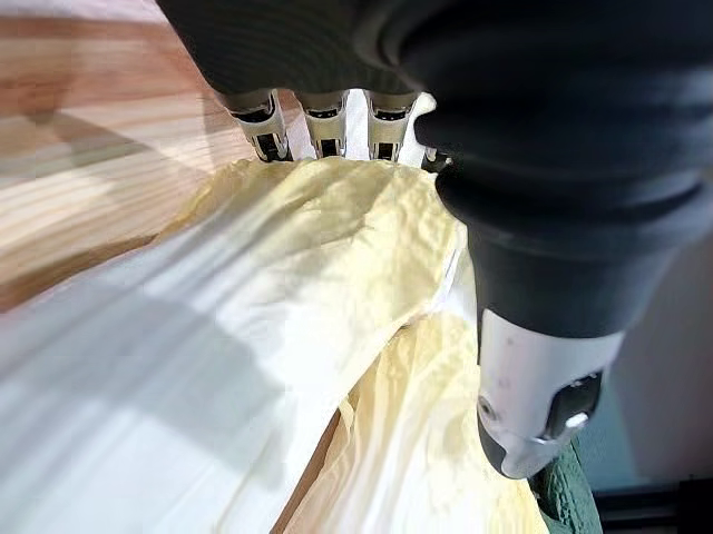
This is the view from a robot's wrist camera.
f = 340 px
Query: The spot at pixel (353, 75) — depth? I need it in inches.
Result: Maybe 3.1 in.
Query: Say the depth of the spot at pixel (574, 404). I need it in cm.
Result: That's 7.9 cm.
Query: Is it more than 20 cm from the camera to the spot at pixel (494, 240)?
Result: No
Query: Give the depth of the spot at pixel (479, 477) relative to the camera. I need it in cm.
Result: Around 15.0 cm.
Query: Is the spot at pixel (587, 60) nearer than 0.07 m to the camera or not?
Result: Yes
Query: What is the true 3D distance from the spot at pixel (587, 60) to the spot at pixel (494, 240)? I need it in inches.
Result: Approximately 1.2 in.
